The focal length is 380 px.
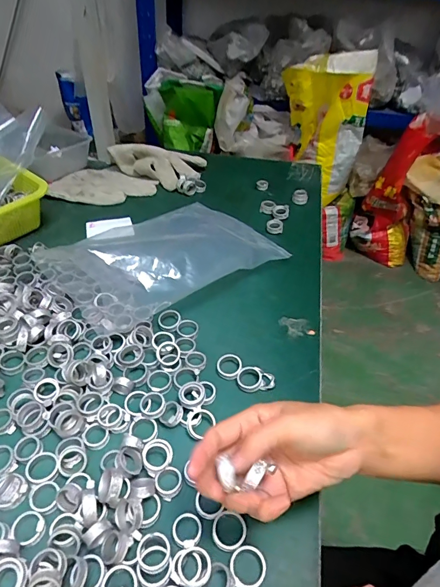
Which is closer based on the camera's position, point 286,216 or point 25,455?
point 25,455

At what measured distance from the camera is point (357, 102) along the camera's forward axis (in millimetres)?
1539

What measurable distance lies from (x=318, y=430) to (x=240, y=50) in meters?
2.180

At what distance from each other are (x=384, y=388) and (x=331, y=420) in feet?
3.923

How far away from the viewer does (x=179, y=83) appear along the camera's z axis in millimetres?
1800

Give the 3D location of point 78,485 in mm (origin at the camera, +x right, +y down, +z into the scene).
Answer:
(-124, 168, 334)

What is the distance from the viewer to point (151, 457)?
14.03 inches

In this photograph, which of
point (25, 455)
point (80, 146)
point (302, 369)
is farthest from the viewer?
point (80, 146)

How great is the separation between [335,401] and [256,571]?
1098 mm

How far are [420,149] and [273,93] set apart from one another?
80.4 centimetres

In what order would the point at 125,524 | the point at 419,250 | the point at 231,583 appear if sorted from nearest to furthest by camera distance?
the point at 231,583, the point at 125,524, the point at 419,250

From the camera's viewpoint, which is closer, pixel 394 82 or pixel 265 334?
pixel 265 334

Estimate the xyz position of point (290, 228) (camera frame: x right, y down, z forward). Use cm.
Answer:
(11.9, -11.0, 64.5)

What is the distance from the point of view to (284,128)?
1.768 m

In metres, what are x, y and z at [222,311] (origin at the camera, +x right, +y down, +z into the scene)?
(0.003, 0.023, 0.497)

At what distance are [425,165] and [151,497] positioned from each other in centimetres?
182.0

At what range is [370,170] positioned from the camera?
1690mm

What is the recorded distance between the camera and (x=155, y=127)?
185.2 centimetres

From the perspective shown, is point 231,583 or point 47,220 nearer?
point 231,583

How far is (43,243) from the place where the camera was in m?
0.589

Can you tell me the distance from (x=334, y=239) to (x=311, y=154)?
39.7 cm

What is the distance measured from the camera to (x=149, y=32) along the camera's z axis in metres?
1.872

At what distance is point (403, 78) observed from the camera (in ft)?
5.365
